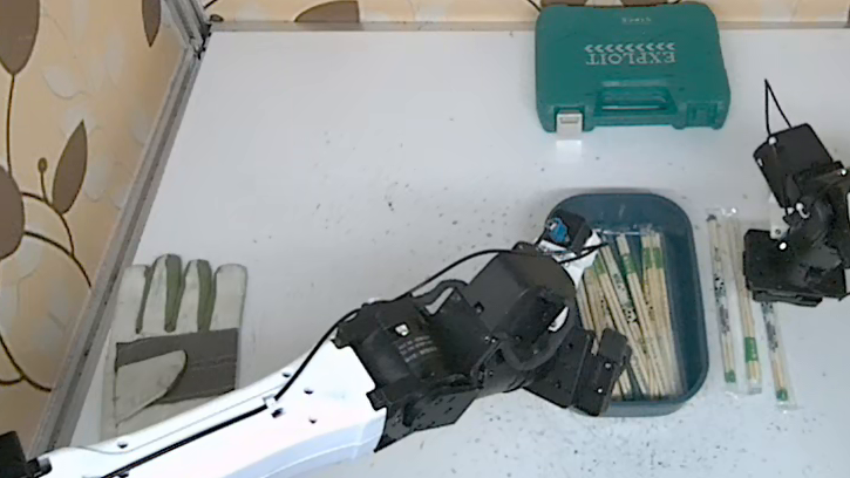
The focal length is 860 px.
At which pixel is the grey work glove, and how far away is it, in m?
(176, 340), 0.934 m
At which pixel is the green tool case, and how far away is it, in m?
(599, 65), 1.117 m
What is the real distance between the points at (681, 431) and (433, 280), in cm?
38.7
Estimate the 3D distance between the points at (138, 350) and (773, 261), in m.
0.68
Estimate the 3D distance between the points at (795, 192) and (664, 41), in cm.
39.6
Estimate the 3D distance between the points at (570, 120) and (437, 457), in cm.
42.2
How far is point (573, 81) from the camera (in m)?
1.12
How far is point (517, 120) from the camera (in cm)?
112.3
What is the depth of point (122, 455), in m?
0.46
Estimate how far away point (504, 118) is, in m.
1.11
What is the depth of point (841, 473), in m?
0.85
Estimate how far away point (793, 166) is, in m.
0.80
